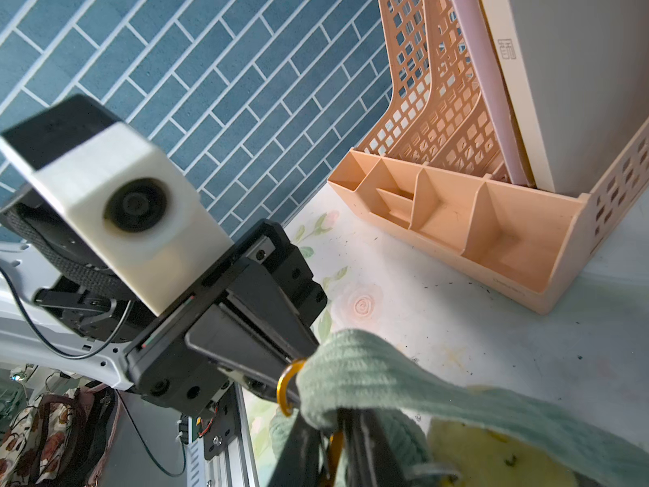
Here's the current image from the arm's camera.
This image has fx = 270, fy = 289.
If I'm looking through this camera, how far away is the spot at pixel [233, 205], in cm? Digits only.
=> 67.2
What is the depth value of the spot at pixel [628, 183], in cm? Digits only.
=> 23.8
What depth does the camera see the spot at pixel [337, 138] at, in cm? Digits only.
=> 69.7
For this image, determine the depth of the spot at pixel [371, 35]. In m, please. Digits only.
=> 0.620
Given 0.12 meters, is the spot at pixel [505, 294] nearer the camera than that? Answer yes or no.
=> No
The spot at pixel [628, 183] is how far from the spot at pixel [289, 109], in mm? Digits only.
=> 567
